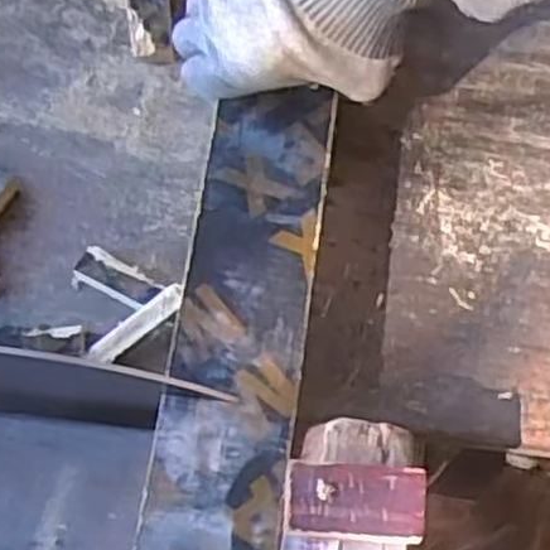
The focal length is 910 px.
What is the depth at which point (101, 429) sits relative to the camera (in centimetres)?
47.0

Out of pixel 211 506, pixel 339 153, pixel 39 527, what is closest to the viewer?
pixel 211 506

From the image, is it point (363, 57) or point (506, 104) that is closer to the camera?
point (363, 57)

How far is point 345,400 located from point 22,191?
21.4cm

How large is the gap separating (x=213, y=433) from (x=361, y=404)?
0.09m

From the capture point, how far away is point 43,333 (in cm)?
48.2

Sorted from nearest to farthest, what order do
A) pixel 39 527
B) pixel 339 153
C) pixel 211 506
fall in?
pixel 211 506, pixel 39 527, pixel 339 153

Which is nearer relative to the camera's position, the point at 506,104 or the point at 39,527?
the point at 39,527

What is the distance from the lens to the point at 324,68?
47.0cm

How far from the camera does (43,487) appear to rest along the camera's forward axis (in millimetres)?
460

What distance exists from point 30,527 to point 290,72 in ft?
0.85

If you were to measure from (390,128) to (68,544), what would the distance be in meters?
0.29

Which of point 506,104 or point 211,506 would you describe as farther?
point 506,104

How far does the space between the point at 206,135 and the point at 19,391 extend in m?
0.18

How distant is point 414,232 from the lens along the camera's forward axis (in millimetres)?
523

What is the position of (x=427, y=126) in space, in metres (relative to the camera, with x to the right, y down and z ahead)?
(0.093, -0.090, 0.553)

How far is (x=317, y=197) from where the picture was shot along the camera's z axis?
471 mm

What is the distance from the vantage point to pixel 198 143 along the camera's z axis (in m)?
0.55

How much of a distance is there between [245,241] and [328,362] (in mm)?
79

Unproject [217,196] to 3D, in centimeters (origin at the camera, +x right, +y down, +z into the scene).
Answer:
(-2.8, -4.0, 47.2)

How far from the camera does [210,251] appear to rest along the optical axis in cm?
45.8

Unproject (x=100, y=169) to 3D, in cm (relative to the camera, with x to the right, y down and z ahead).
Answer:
(-9.8, -5.9, 53.8)

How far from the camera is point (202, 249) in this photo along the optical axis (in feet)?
1.50
